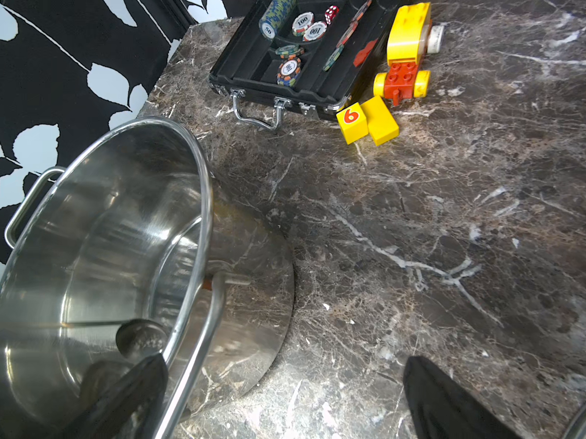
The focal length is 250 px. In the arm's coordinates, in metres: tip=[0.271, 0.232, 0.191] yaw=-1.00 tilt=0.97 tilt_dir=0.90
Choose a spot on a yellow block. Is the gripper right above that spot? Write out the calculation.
Yellow block: pixel (384, 130)
Going straight down, the gripper lands at: (361, 355)
Offset right in the picture ≈ 0.058 m
Offset up in the picture ≈ 0.229 m
Picture right, in the arm's axes = (cos(yaw), sin(yaw)) = (cos(-1.00), sin(-1.00)) = (0.540, -0.841)
Picture up, in the arm's axes = (-sin(yaw), cos(yaw)) = (0.841, 0.540)
Move = offset right * picture right + offset up * picture up = 0.058 * (0.540, -0.841) + 0.229 * (0.841, 0.540) = (0.224, 0.075) m
Target = tip + move = (0.271, 0.232) + (0.224, 0.075) = (0.495, 0.307) m
Distance to move = sqrt(0.224^2 + 0.075^2) = 0.236 m
Lined up (within 0.02 m)? 0.236 >= 0.02, so no
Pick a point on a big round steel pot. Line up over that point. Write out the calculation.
Big round steel pot: pixel (137, 227)
Going straight down, the gripper lands at: (361, 355)
Offset right in the picture ≈ -0.251 m
Offset up in the picture ≈ 0.136 m
Picture right, in the arm's axes = (cos(yaw), sin(yaw)) = (cos(-1.00), sin(-1.00)) = (0.540, -0.841)
Picture up, in the arm's axes = (-sin(yaw), cos(yaw)) = (0.841, 0.540)
Move = offset right * picture right + offset up * picture up = -0.251 * (0.540, -0.841) + 0.136 * (0.841, 0.540) = (-0.021, 0.285) m
Target = tip + move = (0.271, 0.232) + (-0.021, 0.285) = (0.250, 0.517) m
Distance to move = sqrt((-0.021)^2 + 0.285^2) = 0.286 m
Lined up to begin with (within 0.02 m)? 0.286 >= 0.02, so no
